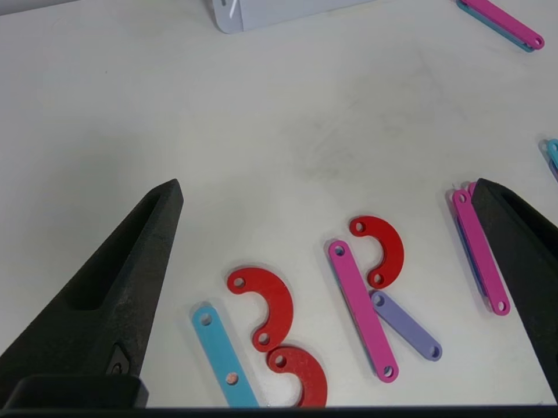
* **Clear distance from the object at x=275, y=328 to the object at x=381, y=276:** 0.075 metres
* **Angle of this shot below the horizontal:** 74°
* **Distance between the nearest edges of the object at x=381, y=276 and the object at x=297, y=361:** 0.084 metres
